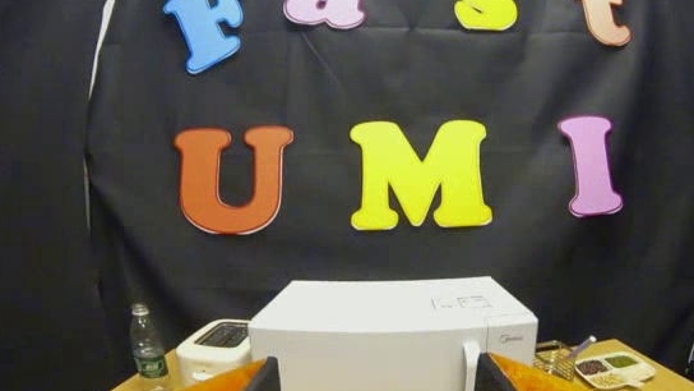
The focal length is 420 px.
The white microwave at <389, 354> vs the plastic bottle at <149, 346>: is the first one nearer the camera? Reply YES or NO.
YES.

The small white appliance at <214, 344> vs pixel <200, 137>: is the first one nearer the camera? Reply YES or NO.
YES.

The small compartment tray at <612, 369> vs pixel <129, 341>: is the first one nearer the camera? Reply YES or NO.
YES.

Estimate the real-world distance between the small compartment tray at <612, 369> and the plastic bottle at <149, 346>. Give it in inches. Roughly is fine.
35 in.

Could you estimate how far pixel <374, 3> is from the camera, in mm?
1002 mm.

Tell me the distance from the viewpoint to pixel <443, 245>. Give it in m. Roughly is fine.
0.96 m.

